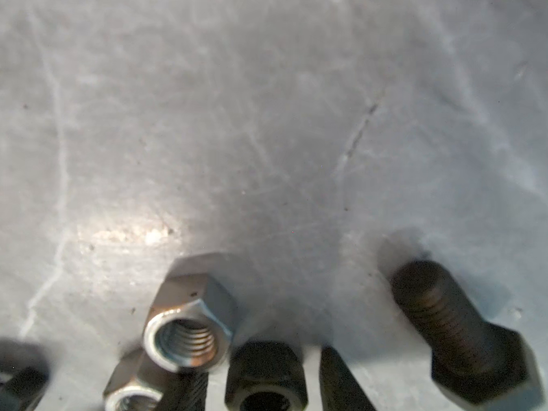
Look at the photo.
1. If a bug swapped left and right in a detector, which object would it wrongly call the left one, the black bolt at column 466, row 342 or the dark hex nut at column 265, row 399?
The black bolt.
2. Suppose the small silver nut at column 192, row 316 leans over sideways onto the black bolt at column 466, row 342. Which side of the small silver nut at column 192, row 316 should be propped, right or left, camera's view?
Right.
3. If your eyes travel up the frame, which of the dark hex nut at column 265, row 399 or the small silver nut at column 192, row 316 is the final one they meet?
The small silver nut.
